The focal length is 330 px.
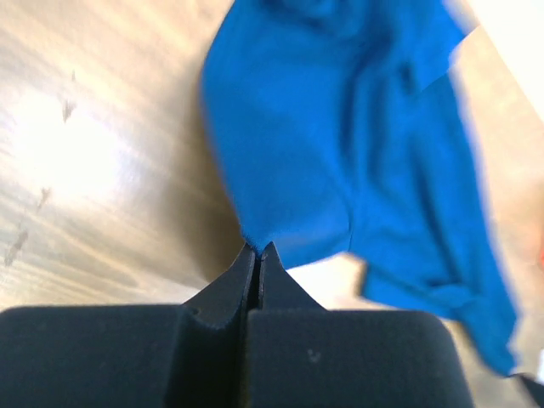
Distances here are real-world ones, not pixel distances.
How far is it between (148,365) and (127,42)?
0.266 m

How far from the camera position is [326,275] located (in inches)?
12.95

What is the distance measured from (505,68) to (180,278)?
0.539 m

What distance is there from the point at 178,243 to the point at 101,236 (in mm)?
54

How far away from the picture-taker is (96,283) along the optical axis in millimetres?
230

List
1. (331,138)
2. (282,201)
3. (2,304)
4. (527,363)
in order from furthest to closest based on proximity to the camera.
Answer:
(527,363)
(331,138)
(282,201)
(2,304)

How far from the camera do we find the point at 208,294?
0.089 m

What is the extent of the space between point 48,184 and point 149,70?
0.107 meters

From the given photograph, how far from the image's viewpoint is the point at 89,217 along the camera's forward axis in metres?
0.228

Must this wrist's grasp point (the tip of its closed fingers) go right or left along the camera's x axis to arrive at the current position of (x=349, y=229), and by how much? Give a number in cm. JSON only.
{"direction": "right", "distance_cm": 8.3}

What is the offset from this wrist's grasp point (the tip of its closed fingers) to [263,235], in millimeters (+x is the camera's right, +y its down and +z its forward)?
(-3, 4, 127)

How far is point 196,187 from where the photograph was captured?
264mm

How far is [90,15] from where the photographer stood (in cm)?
22.8

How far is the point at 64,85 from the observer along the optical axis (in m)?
0.221

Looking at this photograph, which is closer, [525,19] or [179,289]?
[179,289]

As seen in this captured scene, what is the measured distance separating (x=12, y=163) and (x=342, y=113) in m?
0.272

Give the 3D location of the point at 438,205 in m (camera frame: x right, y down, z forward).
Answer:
(0.191, -0.003, 0.385)

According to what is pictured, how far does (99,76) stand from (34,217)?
10.5cm

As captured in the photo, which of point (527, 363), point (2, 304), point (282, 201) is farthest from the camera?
point (527, 363)

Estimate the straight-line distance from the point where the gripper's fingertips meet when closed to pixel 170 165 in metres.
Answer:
0.138

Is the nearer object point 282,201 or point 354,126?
point 282,201

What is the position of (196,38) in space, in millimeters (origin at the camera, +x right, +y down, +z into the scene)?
(-62, -135, 264)

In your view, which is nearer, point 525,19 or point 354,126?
point 354,126

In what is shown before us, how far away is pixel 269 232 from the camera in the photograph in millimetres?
282

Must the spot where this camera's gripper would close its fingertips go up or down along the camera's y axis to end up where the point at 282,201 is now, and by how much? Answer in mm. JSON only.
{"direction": "up", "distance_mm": 25}

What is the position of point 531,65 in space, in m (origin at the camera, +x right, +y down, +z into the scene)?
(0.407, -0.226, 0.521)

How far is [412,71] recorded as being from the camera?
0.355 metres
